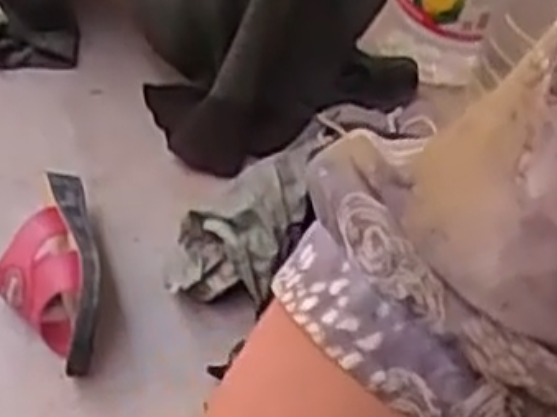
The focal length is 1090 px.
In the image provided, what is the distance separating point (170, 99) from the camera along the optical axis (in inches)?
51.82

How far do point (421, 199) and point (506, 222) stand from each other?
30 mm

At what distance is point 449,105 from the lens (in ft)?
4.534

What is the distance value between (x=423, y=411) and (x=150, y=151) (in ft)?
3.126

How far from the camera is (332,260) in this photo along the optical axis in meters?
0.321

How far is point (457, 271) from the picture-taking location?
0.286 meters

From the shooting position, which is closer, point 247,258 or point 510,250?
point 510,250

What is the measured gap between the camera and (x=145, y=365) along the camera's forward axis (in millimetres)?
969

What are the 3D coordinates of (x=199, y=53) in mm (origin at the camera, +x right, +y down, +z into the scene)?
(-105, -207, 1435)

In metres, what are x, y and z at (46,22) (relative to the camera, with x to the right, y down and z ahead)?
(-0.307, -0.247, 1.415)

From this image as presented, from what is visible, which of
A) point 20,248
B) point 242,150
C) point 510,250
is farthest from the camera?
point 242,150

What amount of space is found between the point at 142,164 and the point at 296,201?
8.87 inches

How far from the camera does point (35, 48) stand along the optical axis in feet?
4.349

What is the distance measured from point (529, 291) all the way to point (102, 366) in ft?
2.363

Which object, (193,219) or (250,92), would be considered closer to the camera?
(193,219)

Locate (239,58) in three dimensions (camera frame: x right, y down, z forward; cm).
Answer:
(-4.2, -16.1, 115.8)

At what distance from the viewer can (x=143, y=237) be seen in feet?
3.752

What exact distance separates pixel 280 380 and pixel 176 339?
2.255 feet

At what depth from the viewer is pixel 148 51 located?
4.455 feet

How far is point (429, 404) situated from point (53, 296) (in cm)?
70.2

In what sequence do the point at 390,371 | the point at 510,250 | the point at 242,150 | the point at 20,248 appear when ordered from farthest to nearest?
the point at 242,150 > the point at 20,248 > the point at 390,371 > the point at 510,250

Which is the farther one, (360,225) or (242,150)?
(242,150)

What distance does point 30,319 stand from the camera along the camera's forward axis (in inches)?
38.67
